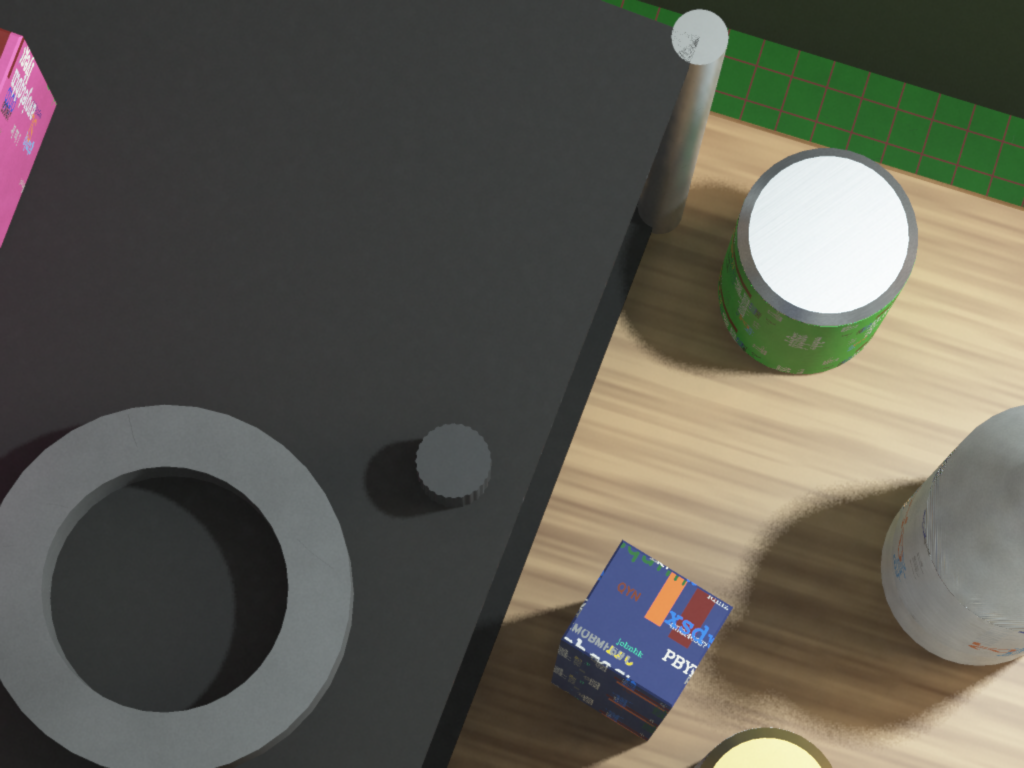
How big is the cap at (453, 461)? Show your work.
Physical span ≈ 2.7 cm
Endpoints: (453, 423), (453, 507)
Span in the image = 507 - 423 = 84 px
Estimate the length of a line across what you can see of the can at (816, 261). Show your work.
Physical span ≈ 6.5 cm
Endpoints: (733, 233), (901, 290)
Span in the image = √((901 - 733)² + (290 - 233)²) = 177 px
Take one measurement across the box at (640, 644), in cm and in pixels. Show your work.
Physical span ≈ 4.3 cm
Endpoints: (581, 608), (691, 675)
Span in the image = √((691 - 581)² + (675 - 608)²) = 129 px
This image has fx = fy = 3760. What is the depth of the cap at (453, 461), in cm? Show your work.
Distance from the camera = focal length × physical span / span in the image = 3760 × 2.7 / 84 = 120.9 cm
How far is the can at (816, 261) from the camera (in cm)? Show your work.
Distance from the camera = focal length × physical span / span in the image = 3760 × 6.5 / 177 = 138.1 cm
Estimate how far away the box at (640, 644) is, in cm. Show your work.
Distance from the camera = focal length × physical span / span in the image = 3760 × 4.3 / 129 = 125.3 cm
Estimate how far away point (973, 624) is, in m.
1.34
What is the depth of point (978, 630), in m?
1.35
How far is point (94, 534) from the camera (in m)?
1.18
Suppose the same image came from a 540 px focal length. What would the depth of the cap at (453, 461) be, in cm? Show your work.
Distance from the camera = focal length × physical span / span in the image = 540 × 2.7 / 84 = 17.4 cm
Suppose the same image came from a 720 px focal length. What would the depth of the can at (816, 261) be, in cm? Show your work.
Distance from the camera = focal length × physical span / span in the image = 720 × 6.5 / 177 = 26.4 cm
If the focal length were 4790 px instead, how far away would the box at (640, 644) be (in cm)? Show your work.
Distance from the camera = focal length × physical span / span in the image = 4790 × 4.3 / 129 = 159.7 cm
